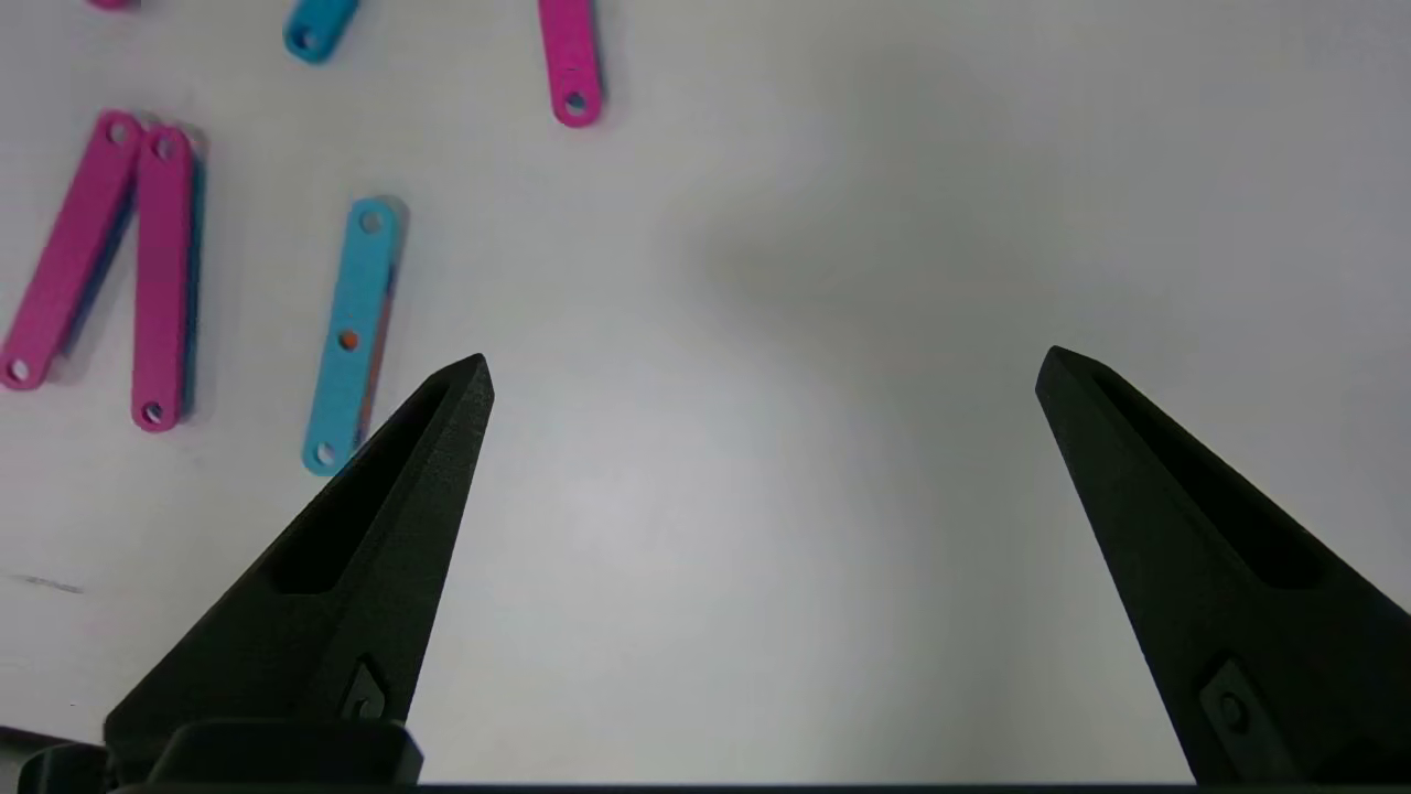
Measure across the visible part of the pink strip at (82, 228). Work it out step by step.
Actual span ≈ 12.9 cm
Edges: (15, 388), (131, 116)
Apparent span = sqrt((131 - 15)^2 + (388 - 116)^2) = 296 px
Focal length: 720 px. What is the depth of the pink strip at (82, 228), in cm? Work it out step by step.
Depth = focal length * actual span / apparent span = 720 * 12.9 / 296 = 31.4 cm
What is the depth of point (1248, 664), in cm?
7.7
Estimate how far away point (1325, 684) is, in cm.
6.7
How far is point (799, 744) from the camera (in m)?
0.321
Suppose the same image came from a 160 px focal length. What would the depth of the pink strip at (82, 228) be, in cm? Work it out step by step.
Depth = focal length * actual span / apparent span = 160 * 12.9 / 296 = 7.0 cm
